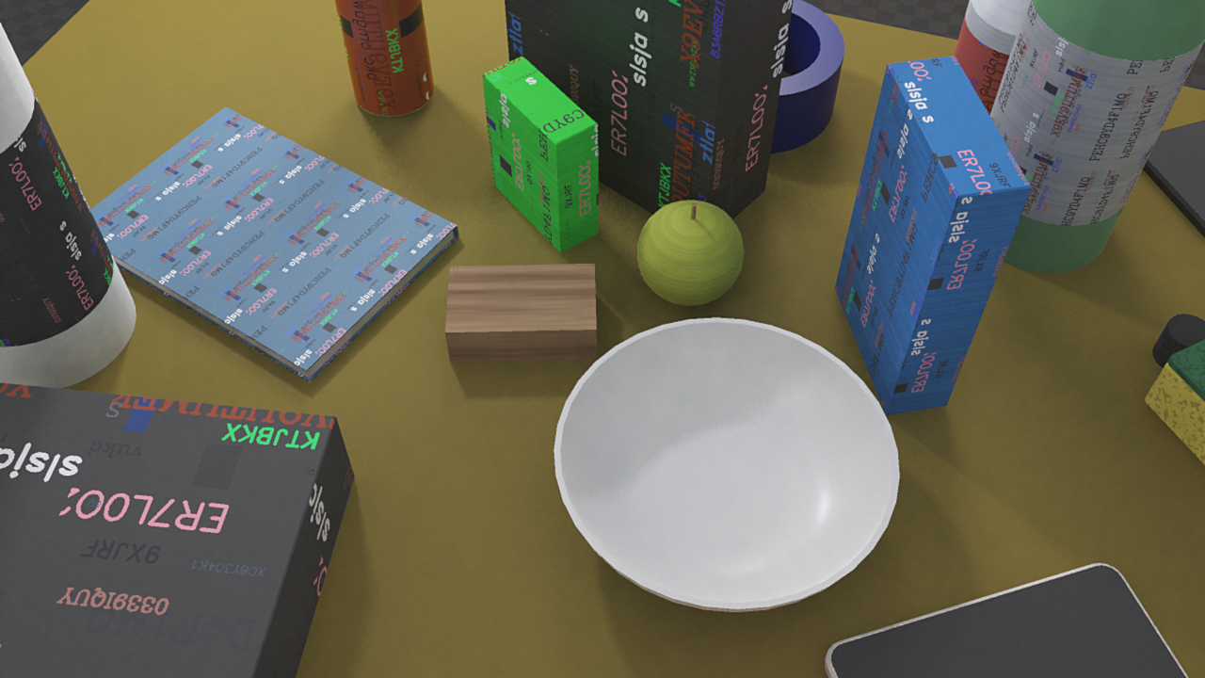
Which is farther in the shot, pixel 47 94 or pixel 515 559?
pixel 47 94

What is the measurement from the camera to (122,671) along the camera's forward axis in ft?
1.598

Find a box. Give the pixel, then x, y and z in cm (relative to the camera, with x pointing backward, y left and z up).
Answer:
(926, 232), at (-54.4, -14.9, 4.9)

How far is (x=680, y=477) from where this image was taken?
1.986 feet

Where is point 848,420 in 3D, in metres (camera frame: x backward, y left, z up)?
(-0.603, -0.125, -0.041)

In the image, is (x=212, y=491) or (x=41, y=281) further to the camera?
(x=41, y=281)

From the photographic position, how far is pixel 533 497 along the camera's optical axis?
0.603 metres

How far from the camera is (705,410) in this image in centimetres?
62.9

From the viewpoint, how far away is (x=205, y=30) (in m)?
0.841

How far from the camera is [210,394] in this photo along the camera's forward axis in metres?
0.643

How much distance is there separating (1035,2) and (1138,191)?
0.196 meters

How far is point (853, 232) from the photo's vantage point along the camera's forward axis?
643mm

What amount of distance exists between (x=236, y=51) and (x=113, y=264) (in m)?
0.239

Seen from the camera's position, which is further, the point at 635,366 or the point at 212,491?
the point at 635,366

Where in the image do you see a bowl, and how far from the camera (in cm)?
[726,464], 61.0 cm

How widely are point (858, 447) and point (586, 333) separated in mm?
155

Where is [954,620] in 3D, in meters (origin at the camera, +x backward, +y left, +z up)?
(-0.552, -0.164, -0.131)

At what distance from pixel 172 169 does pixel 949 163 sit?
47.4 centimetres

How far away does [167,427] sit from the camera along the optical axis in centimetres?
56.3
